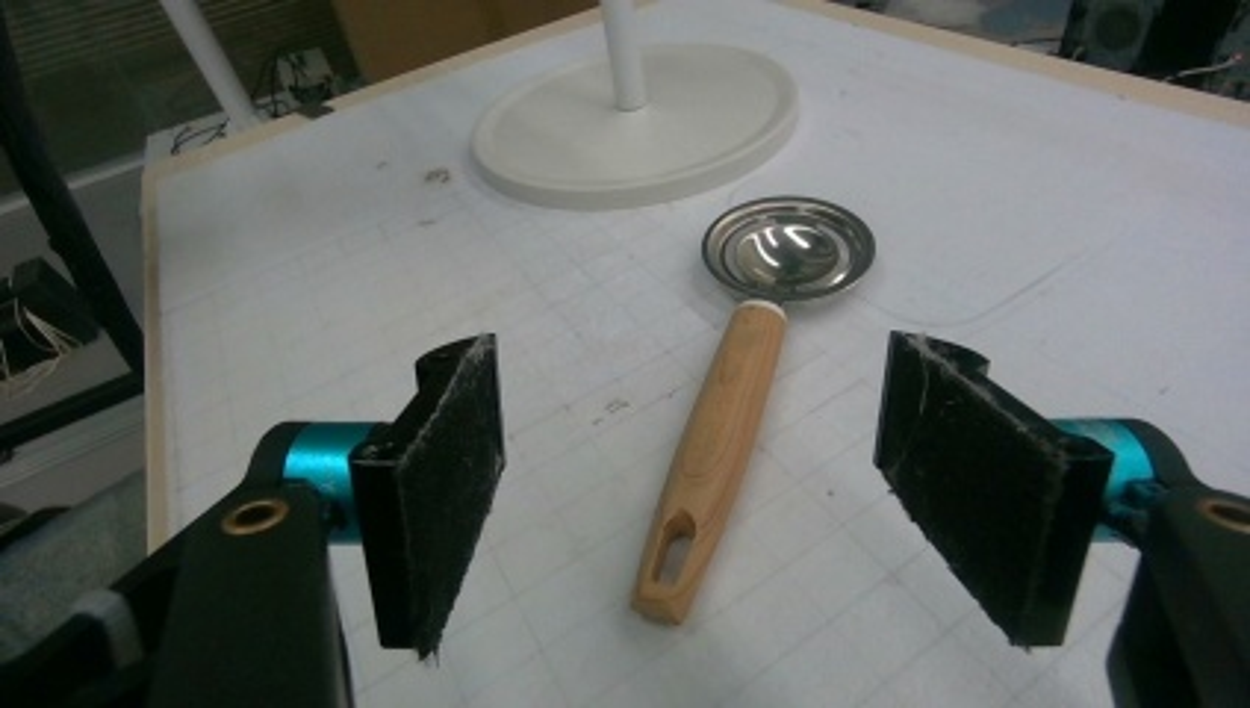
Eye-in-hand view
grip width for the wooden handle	20 mm
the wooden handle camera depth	201 mm
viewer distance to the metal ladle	276 mm
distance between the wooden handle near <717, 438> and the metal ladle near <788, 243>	114 mm
